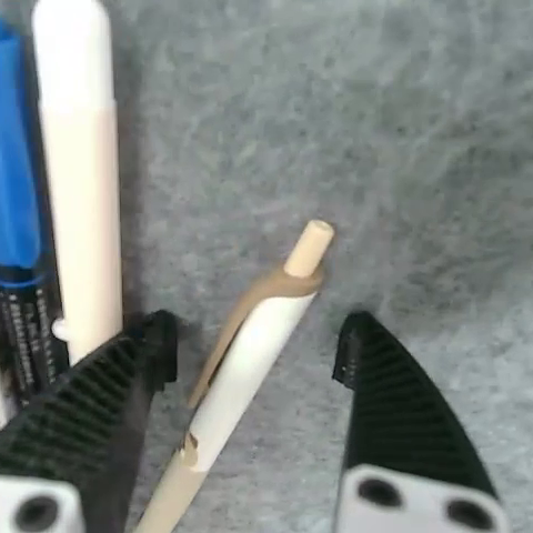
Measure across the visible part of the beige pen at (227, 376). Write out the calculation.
Physical size ≈ 1.3 cm
Endpoints: (207, 363), (255, 393)
Apparent size = √((255 − 207)² + (393 − 363)²) = 57 px
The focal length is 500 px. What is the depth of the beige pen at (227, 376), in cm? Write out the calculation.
Distance from the camera = focal length × physical size / apparent size = 500 × 1.3 / 57 = 11.4 cm
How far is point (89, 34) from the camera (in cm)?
7.4
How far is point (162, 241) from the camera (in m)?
0.10
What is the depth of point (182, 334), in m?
0.12
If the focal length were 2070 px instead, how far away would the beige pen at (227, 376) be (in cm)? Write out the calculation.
Distance from the camera = focal length × physical size / apparent size = 2070 × 1.3 / 57 = 47.2 cm
